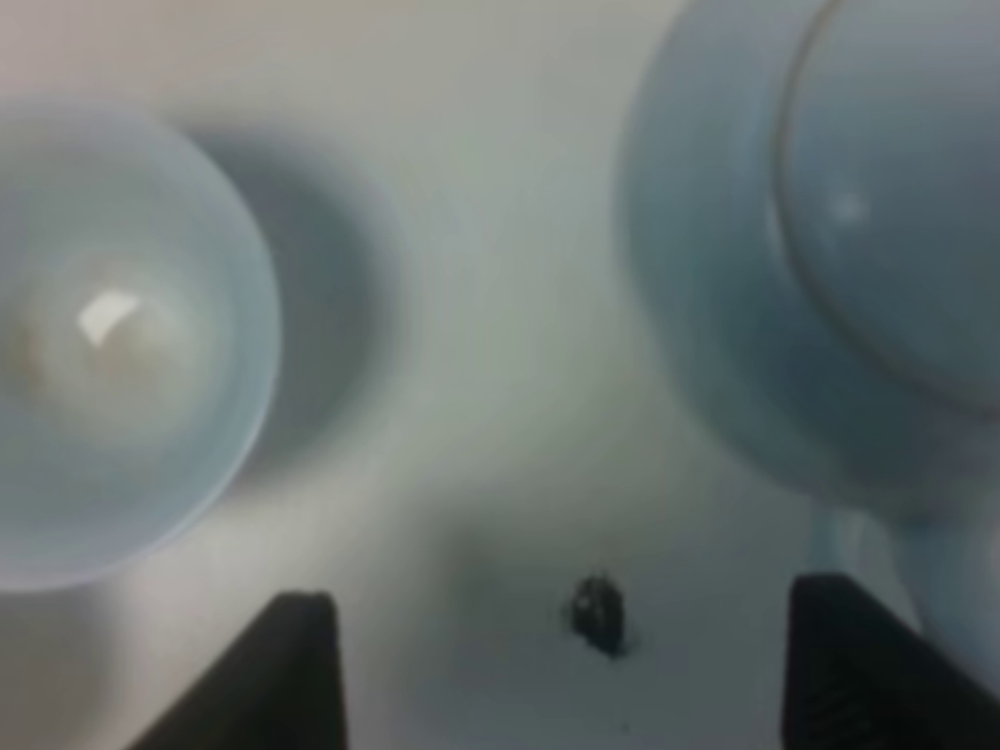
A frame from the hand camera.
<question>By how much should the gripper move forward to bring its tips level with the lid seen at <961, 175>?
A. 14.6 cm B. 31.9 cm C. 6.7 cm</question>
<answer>C. 6.7 cm</answer>
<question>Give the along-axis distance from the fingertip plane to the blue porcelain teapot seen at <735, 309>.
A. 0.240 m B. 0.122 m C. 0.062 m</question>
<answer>C. 0.062 m</answer>
